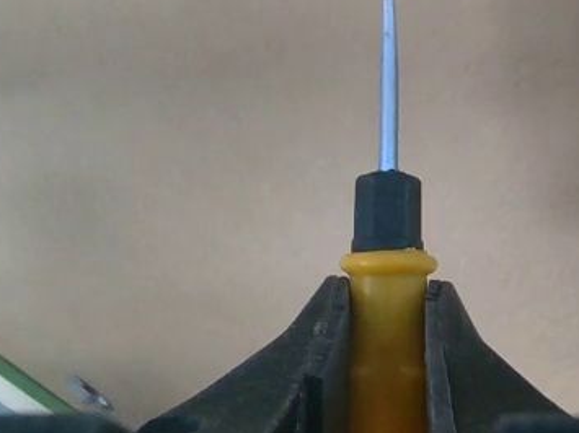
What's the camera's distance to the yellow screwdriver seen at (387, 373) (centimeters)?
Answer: approximately 12.0 centimeters
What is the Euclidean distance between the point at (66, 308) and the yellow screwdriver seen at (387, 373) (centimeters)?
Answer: approximately 22.4 centimeters
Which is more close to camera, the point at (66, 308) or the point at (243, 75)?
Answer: the point at (243, 75)
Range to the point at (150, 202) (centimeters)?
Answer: approximately 27.7 centimeters
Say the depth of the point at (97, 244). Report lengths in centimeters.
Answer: approximately 29.7 centimeters
